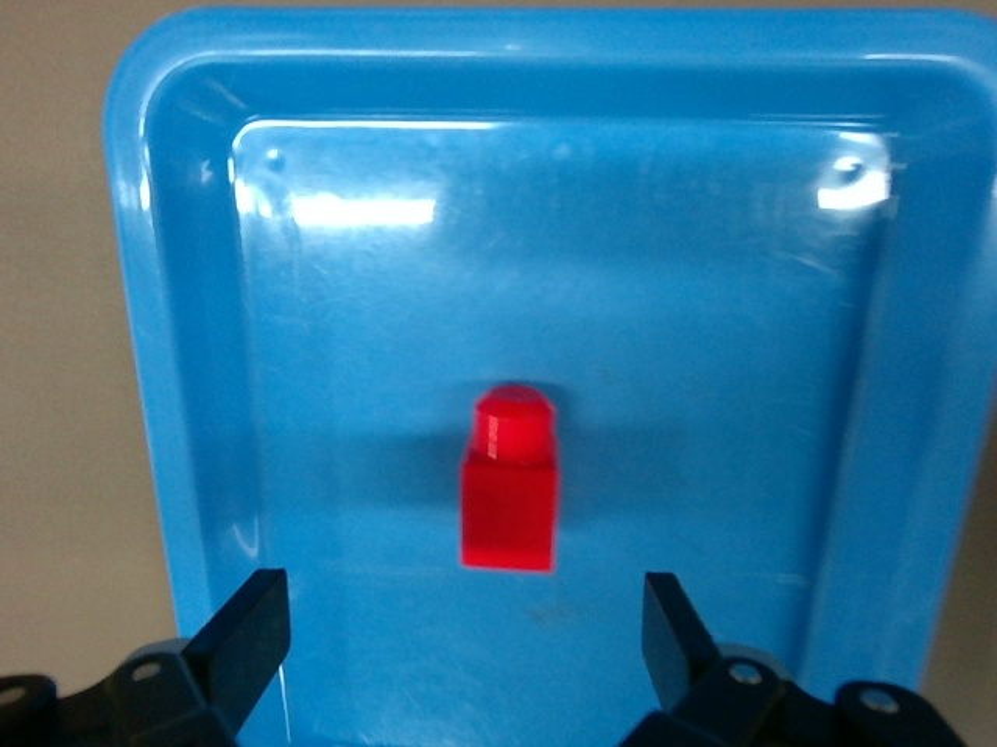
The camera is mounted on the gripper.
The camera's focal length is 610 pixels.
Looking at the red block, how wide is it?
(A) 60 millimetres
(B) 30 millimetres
(B)
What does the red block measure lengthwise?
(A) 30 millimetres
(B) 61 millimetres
(B)
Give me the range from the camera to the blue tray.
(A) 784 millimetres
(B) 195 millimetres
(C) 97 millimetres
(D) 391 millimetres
(B)
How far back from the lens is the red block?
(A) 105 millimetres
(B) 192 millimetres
(B)
